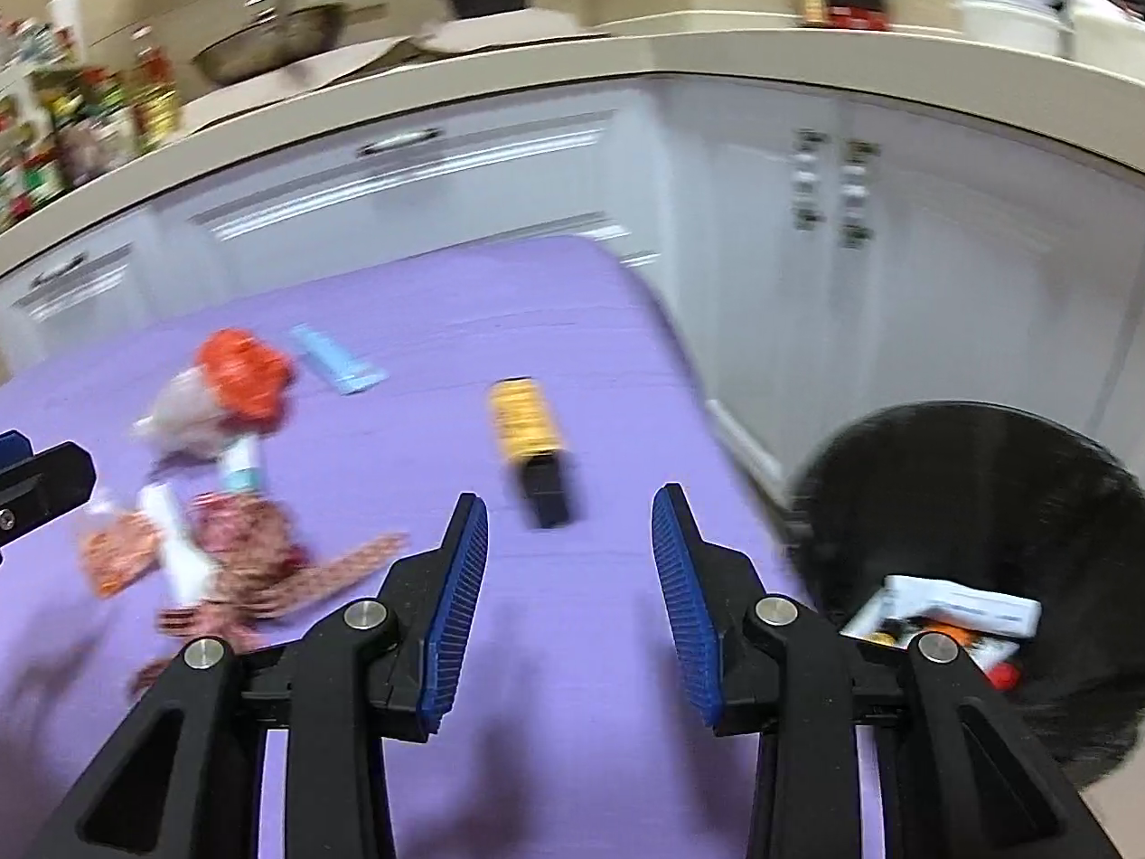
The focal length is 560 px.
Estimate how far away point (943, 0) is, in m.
0.682
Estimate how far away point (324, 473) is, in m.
0.238
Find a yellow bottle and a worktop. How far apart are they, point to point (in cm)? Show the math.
Yellow bottle: pixel (525, 429), depth ≈ 21.7 cm
Worktop: pixel (606, 759), depth ≈ 12.4 cm
Offset across the image ≈ 8.7 cm
Depth offset = 21.7 - 12.4 = 9.3 cm
Distance = √(offset across the image² + depth offset²) = √(8.7² + 9.3²) = 12.7 cm
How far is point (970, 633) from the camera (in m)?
0.297
